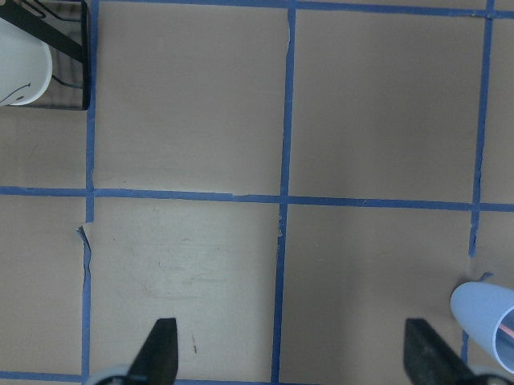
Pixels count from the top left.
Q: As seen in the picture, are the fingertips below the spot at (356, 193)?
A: Yes.
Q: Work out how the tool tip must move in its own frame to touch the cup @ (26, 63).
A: Left 0.232m, up 0.157m, forward 0.204m.
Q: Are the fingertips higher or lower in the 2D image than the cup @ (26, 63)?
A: Lower.
